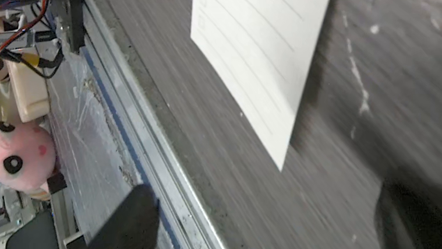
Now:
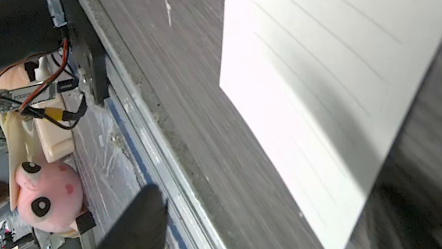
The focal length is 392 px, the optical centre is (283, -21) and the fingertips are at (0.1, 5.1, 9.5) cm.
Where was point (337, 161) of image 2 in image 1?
[270, 59]
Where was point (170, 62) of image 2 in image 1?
out of view
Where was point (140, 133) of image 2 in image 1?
[111, 76]
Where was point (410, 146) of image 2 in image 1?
[328, 39]
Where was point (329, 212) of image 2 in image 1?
[265, 108]
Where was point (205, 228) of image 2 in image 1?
[173, 171]
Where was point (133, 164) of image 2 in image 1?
[103, 107]
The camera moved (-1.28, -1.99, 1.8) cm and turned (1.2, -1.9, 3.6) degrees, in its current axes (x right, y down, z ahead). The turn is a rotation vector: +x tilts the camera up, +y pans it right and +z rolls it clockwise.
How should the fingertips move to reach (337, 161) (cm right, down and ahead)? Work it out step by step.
Match in image 1: (270, 59)
Lens distortion: small
With the camera's turn undone = (270, 59) rotated by (-1.2, 1.9, -3.6) degrees = (288, 68)
Shift in y = 68 − 161 = -93 px
Pixels from centre = 68 − (-21) = 89 px
Depth = (focal length × move down − pixels from centre × move ahead) ÷ shift = (392 × (-1.99) − 89 × 1.8) ÷ (-93) = (-780.08 − 160.2) ÷ (-93) = -940.28 ÷ (-93) = 10.1 cm
Right of the camera ≈ 1.4 cm
Down from the camera ≈ 4.4 cm
From the fingertips = (right, down, depth) − fingertips = (1.4, 4.4, 10.1) − (0.1, 5.1, 9.5) = (1.3, -0.7, 0.6) cm
Is that point where the fingertips would close? maybe
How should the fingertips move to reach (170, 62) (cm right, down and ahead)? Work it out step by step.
Match in image 1: out of view, so can't triangulate
Depth by eye ≈ 19.6 cm
Right of the camera ≈ -5.6 cm
Down from the camera ≈ 3.9 cm
From the fingertips = (right, down, depth) − fingertips = (-5.6, 3.9, 19.6) − (0.1, 5.1, 9.5) = (-5.7, -1.2, 10.1) cm
Is that point where the fingertips would close? no
